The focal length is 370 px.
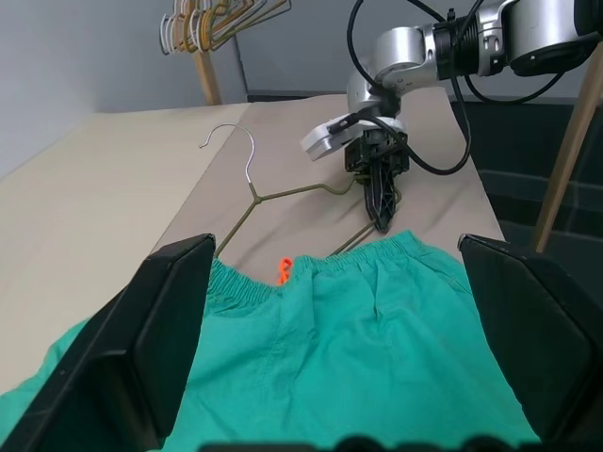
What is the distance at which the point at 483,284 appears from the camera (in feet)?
0.308

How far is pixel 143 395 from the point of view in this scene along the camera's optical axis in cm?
6.4

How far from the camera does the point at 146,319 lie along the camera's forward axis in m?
0.064

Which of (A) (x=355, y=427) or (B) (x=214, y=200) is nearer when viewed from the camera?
(A) (x=355, y=427)

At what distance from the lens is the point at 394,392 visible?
9.89 inches

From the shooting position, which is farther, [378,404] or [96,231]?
[96,231]

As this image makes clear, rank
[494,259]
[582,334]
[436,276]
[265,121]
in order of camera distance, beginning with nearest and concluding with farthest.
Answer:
[582,334], [494,259], [436,276], [265,121]

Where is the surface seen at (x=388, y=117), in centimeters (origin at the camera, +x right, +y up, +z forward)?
(9.8, 12.3, 40.7)

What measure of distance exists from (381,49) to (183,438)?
15.47 inches

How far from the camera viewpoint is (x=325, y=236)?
0.402 meters

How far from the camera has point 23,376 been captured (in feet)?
1.010

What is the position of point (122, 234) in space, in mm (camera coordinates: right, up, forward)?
(-219, -8, 456)

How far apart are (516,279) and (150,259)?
0.079 metres

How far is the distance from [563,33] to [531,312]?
1.123 feet

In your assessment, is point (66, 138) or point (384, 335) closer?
point (384, 335)

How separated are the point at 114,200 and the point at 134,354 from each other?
529 millimetres

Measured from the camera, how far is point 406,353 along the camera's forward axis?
270mm

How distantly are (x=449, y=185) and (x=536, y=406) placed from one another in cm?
40.5

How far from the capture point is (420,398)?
24.5 cm

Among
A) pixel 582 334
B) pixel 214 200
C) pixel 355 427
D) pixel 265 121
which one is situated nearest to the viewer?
pixel 582 334

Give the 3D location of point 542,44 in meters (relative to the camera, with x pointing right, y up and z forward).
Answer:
(0.210, 0.159, 0.314)

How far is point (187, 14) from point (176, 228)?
433mm

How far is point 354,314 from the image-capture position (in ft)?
0.981
